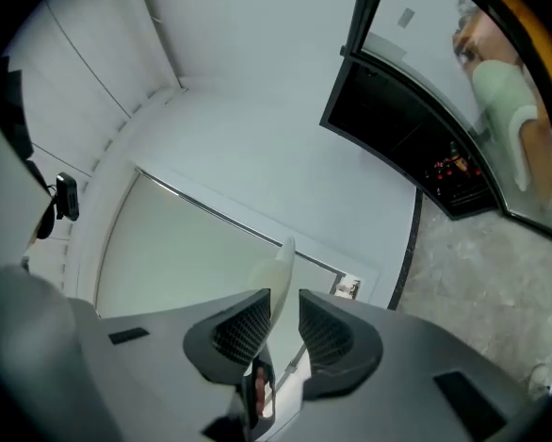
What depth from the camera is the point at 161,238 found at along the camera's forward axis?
0.895m

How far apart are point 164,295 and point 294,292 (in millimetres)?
923

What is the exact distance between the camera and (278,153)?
34.33 inches

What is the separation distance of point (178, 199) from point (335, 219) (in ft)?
3.572

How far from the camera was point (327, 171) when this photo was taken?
0.842 m

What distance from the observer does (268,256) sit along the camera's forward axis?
850 mm

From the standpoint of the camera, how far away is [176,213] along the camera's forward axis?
3.030 feet

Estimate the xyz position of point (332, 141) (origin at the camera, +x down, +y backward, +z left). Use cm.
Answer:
(-55.7, -88.1, -38.6)

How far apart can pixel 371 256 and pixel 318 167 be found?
0.647 metres

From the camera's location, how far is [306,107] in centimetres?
93.9

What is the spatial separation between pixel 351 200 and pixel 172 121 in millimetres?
1604

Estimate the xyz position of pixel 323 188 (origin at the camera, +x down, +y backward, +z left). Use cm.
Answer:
(-20.1, -82.3, -28.7)

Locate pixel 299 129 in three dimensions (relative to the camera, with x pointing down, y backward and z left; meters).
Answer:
(-0.649, -0.903, -0.156)

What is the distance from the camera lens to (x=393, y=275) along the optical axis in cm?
71.5

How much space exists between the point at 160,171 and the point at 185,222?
0.452 metres

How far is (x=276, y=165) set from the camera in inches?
33.70

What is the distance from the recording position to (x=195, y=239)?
88.3 cm

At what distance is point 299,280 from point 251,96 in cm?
145.2
